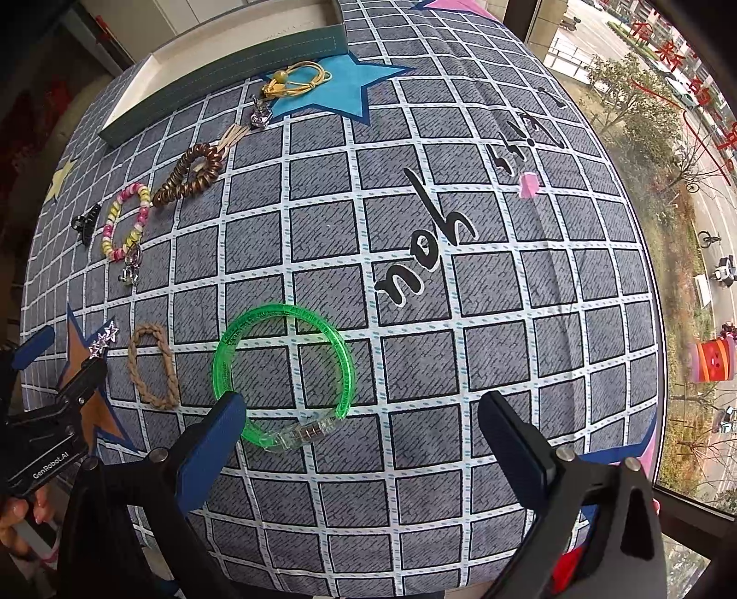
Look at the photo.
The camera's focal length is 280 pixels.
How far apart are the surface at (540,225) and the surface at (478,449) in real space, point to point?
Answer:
Roughly 13.9 cm.
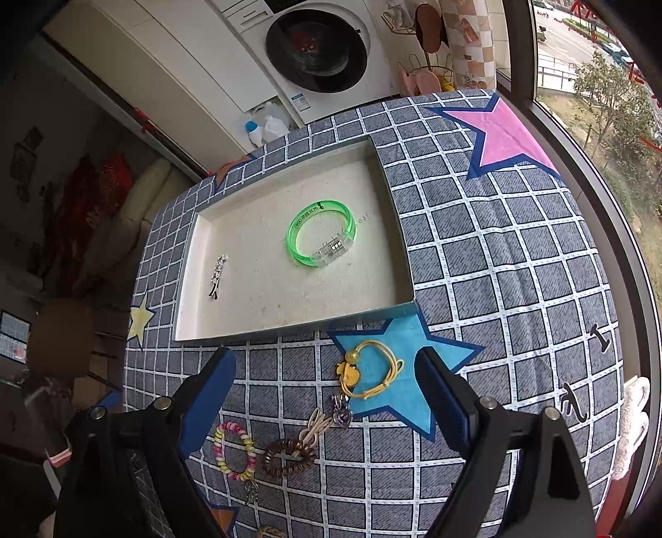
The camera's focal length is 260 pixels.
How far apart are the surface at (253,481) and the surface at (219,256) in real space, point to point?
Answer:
Roughly 29.4 cm.
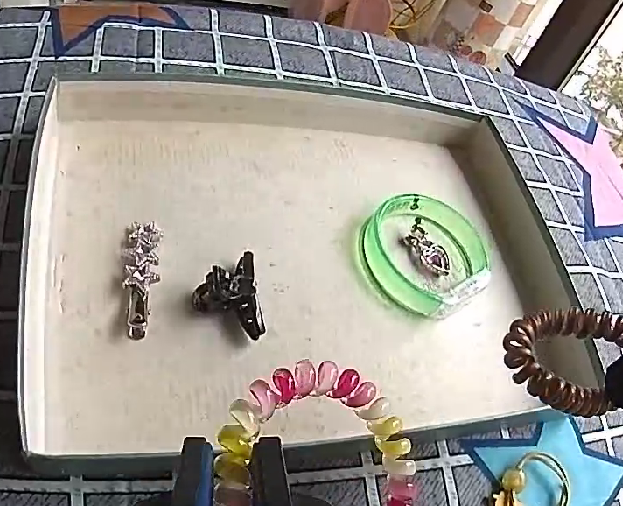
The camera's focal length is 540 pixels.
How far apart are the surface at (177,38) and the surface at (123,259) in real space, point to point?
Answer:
Roughly 19.4 cm.
